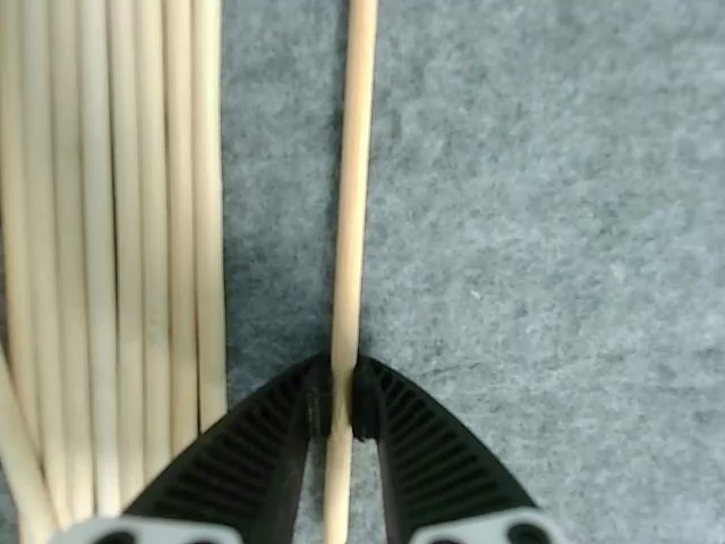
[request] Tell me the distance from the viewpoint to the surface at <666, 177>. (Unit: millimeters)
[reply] approximately 138mm
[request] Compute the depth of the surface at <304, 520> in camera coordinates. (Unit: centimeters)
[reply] approximately 15.8cm
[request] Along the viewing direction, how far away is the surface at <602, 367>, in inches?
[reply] approximately 5.7in
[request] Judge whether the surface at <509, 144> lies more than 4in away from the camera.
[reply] yep
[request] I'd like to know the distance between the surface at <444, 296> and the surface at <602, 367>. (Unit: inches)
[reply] approximately 1.9in
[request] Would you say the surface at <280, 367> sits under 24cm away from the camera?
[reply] yep
